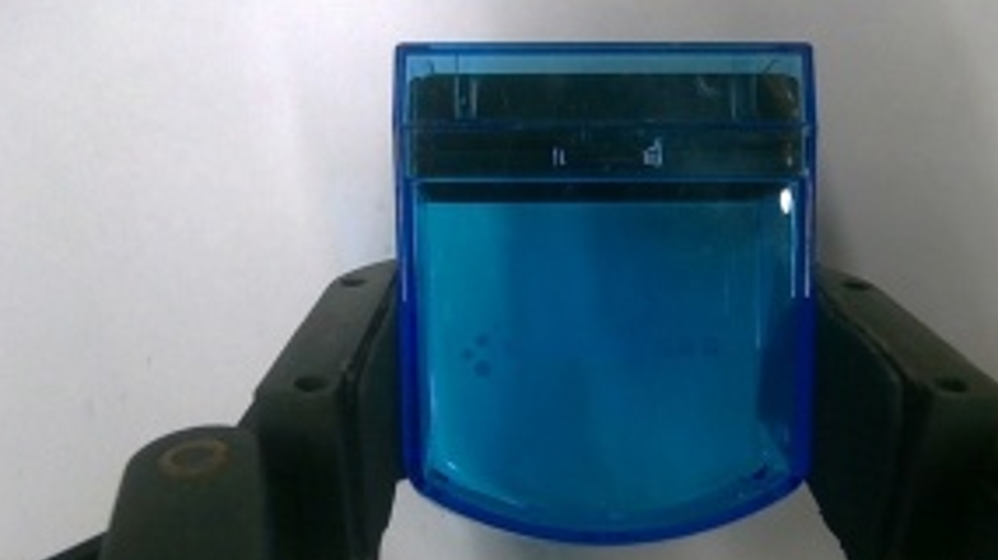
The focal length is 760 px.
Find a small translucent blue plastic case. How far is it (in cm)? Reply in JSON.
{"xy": [604, 162], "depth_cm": 8.6}
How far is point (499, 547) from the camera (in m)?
0.131
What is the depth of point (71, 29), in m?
0.140
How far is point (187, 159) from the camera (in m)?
0.138
